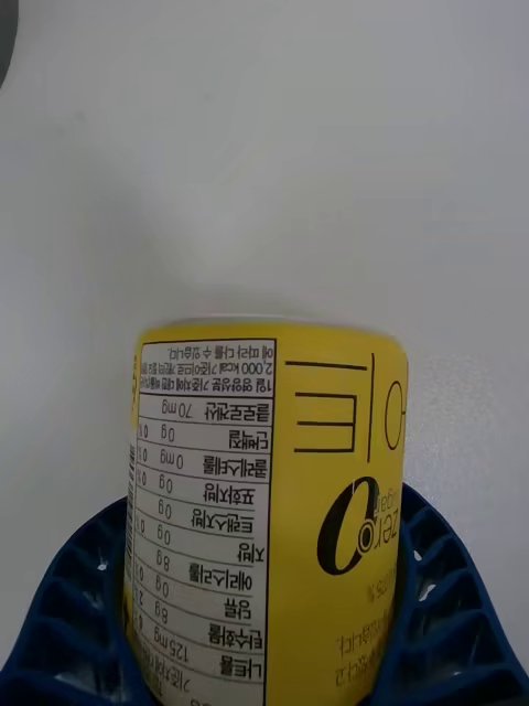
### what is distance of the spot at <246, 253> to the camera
13.6cm

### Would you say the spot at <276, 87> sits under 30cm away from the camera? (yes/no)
Yes

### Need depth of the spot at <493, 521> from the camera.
12.0cm

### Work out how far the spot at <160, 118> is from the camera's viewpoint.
14.5cm

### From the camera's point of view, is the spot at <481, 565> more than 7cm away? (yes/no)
Yes

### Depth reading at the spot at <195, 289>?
13.6cm

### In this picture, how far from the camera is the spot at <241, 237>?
13.7cm

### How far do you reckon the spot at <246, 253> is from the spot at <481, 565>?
11.2cm

